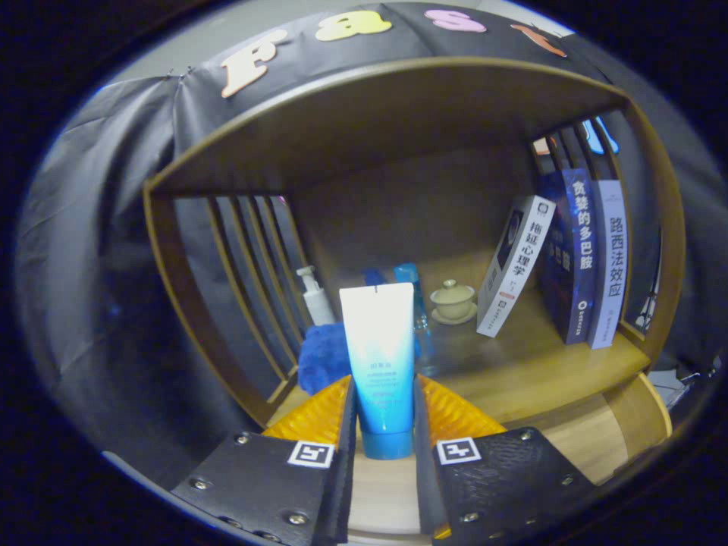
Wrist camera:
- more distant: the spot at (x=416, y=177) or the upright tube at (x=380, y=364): The spot at (x=416, y=177).
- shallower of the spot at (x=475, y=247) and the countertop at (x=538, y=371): The countertop at (x=538, y=371).
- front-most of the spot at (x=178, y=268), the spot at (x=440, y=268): The spot at (x=178, y=268).
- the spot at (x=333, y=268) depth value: 21.2 inches.
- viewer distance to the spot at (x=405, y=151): 15.3 inches.
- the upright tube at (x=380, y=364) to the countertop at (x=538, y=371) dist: 10.4 inches.
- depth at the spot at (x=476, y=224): 17.9 inches.
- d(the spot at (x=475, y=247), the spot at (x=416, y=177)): 7.9 inches.
